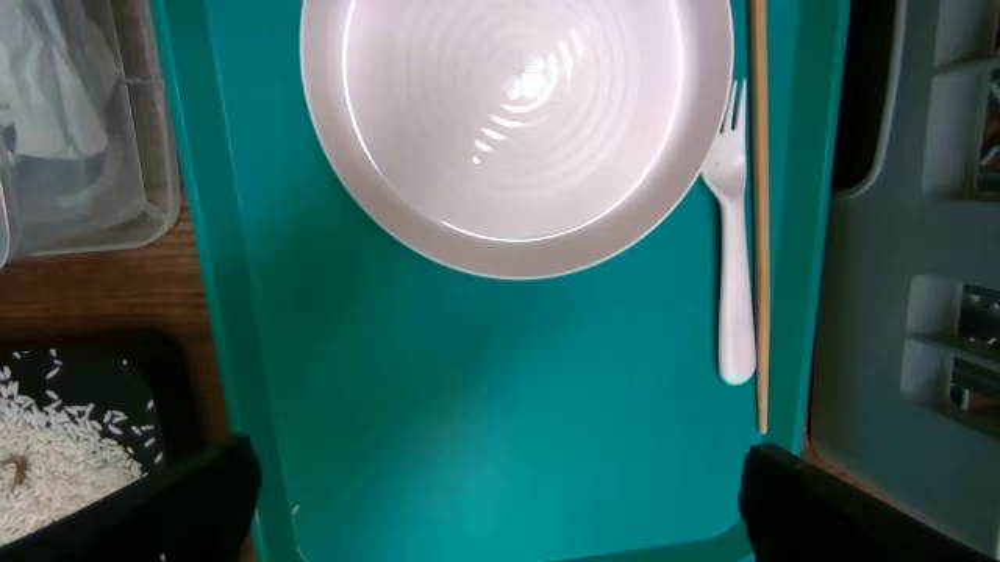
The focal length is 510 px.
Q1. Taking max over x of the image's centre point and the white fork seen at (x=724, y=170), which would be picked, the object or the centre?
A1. the object

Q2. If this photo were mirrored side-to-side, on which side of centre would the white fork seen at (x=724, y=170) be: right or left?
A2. left

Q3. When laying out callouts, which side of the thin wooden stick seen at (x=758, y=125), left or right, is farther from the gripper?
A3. right

